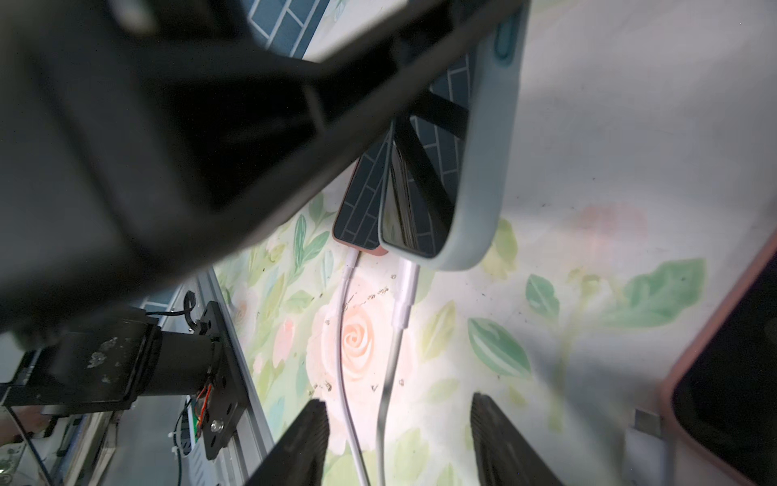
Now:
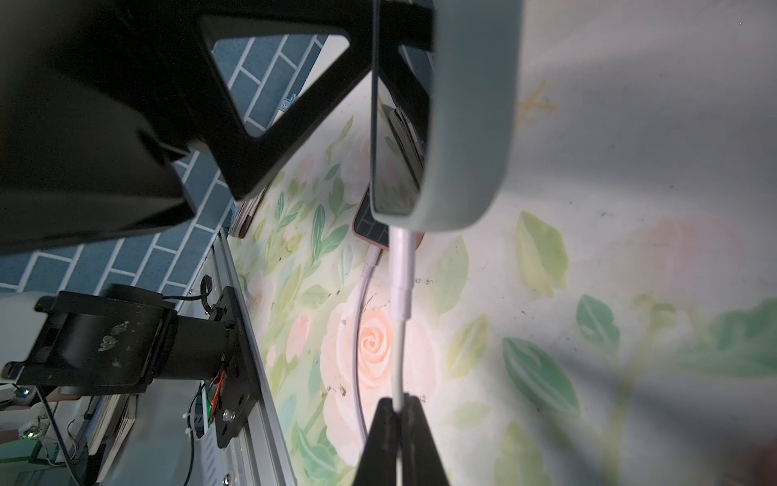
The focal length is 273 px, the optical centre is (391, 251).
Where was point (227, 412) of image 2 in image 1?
[215, 423]
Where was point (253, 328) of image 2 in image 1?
[239, 339]
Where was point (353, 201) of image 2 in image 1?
[332, 209]
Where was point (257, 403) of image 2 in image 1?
[246, 411]
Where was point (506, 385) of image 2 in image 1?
[471, 359]
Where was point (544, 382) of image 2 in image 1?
[502, 352]
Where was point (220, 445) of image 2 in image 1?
[209, 457]
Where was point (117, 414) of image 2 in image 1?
[95, 444]
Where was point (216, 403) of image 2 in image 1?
[203, 417]
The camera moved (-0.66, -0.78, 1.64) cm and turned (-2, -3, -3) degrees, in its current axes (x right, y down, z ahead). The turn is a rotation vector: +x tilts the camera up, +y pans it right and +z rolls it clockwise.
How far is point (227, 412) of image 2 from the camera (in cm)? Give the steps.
Same point in image 1: (215, 423)
Lens distortion: small, but non-square pixels can throw off triangulation
Depth ≈ 27.1 cm
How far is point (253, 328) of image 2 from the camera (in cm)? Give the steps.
Same point in image 1: (239, 339)
Lens distortion: small
Corrected for the turn = (239, 339) rotated by (2, 3, 3) degrees = (255, 319)
Disparity in y = 319 - 328 = -9 px, too small to triangulate
Depth ≈ 32.3 cm
